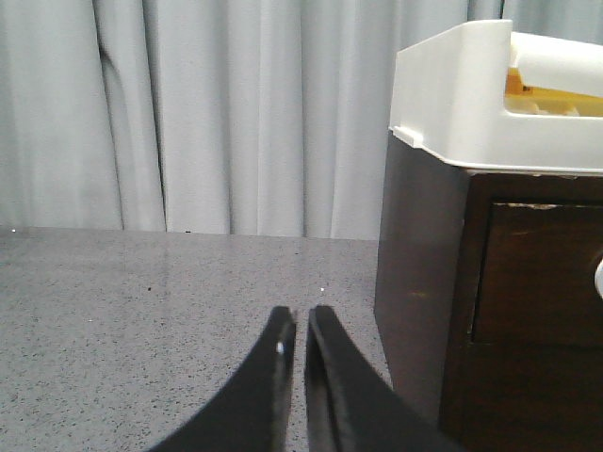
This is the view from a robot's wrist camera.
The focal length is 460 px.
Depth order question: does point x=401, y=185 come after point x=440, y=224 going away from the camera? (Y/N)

Y

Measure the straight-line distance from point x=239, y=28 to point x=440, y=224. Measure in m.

0.546 m

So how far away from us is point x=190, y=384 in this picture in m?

0.395 m

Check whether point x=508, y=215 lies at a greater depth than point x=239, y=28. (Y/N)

N

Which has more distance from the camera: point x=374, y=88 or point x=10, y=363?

point x=374, y=88

